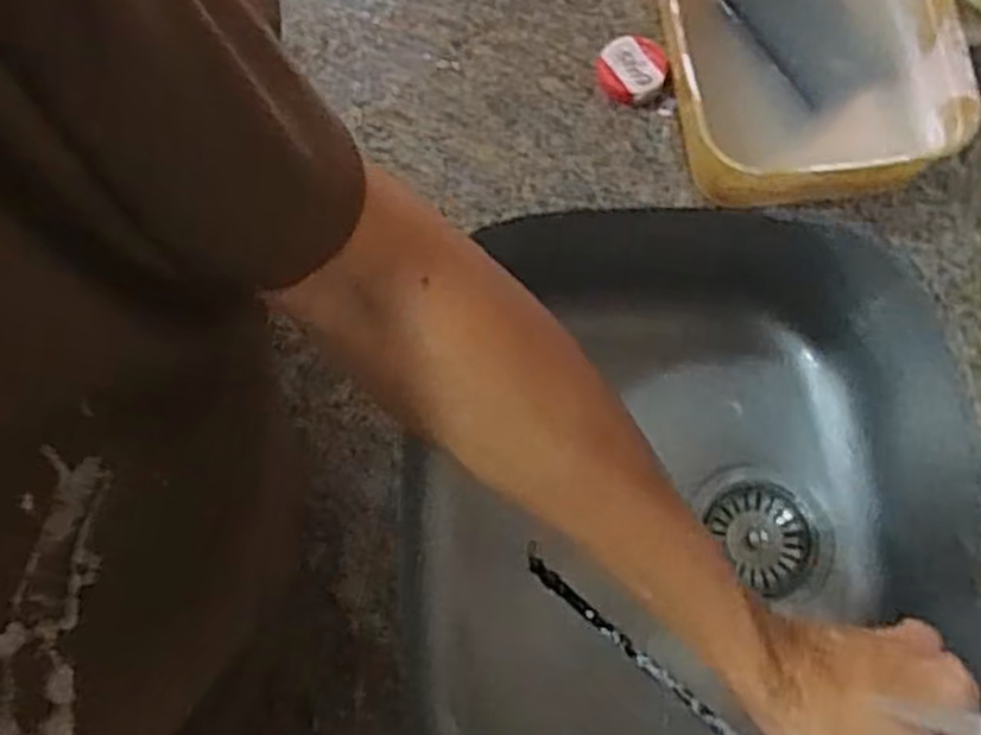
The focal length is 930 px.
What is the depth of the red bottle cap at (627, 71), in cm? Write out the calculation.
Edges: (594, 71), (670, 71)
Physical size ~ 4.9 cm
Apparent size = 670 - 594 = 76 px
Depth = focal length * physical size / apparent size = 930 * 4.9 / 76 = 60.0 cm
